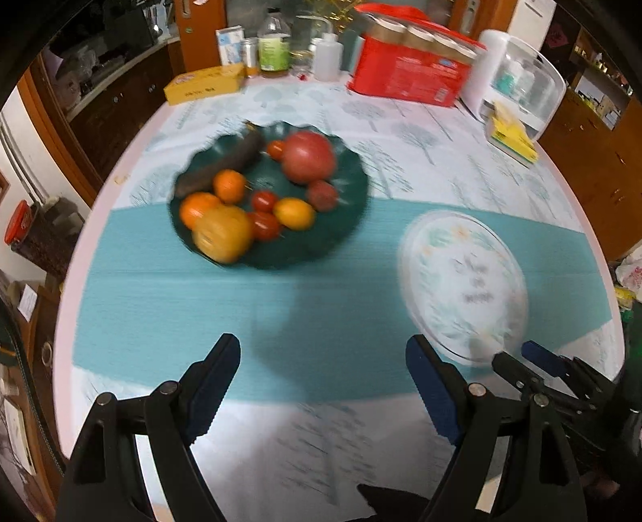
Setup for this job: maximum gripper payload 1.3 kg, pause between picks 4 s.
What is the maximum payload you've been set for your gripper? My maximum gripper payload is set to 1.3 kg.
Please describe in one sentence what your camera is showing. Two black robot arms reach over a round table with a teal and white covering, which holds a dark green dish of fruit and vegetables, a decorated white plate, and various household items toward the back.
In the actual world, the teal runner at pixel (160, 289) is how far from the small yellow fruit at pixel (294, 213)? Reply in plain English. About 0.165 metres apart.
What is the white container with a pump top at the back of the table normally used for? Dispensing liquid, such as soap
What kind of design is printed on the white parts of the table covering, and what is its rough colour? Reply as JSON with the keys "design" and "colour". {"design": "plant or tree sprigs", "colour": "grey-green"}
Guess how far the dark banana at pixel (224, 164) is from the lens. Reply in plain English. 0.271 metres.
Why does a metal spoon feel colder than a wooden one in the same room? Metal conducts heat away from the skin faster than wood does, so it feels colder even at the same temperature.
